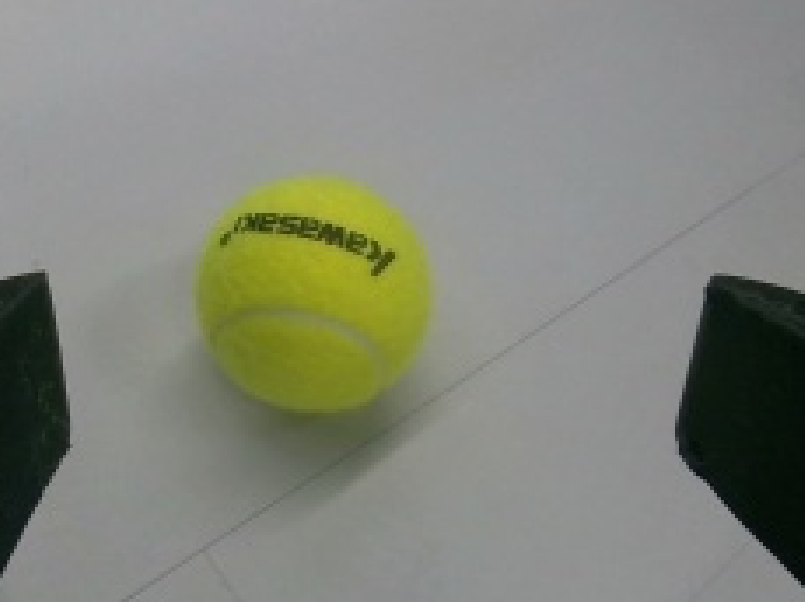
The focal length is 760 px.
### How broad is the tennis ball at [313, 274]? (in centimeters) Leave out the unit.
6.1

